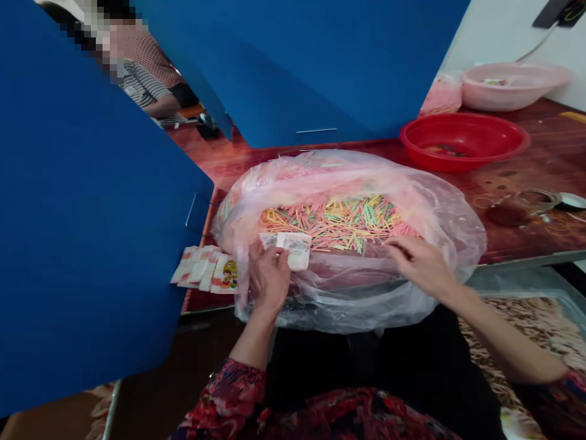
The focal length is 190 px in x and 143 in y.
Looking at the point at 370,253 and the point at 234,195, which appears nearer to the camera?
the point at 370,253

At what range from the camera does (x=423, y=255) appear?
0.256 metres

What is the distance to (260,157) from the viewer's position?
2.480 feet

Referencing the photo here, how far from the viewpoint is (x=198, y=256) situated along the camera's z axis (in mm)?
441

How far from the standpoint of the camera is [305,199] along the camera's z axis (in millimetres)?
470

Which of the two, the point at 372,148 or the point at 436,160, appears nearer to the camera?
the point at 436,160

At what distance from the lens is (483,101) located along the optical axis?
2.117 feet

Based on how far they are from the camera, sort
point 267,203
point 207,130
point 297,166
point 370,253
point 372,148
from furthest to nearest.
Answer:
point 207,130 > point 372,148 > point 297,166 > point 267,203 > point 370,253

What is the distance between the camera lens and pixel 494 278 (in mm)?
916

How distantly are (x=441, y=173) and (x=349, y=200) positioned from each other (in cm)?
33.9

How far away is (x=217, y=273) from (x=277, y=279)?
14.7 centimetres

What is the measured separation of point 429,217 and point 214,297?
0.533m

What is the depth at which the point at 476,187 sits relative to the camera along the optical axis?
48.3cm

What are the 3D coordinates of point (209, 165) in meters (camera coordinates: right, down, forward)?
(-0.325, -0.289, 0.787)

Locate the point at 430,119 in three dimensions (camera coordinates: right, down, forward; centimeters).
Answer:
(42.3, -41.3, 54.8)

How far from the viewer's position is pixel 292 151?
29.21 inches

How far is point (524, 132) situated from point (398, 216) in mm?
468

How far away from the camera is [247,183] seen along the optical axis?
0.513m

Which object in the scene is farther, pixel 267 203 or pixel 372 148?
pixel 372 148

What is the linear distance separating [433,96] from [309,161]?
522 mm

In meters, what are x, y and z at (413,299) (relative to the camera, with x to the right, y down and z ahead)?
(0.199, 0.174, 0.297)

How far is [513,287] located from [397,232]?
3.664ft

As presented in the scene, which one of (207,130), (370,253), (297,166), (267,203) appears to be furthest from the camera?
(207,130)
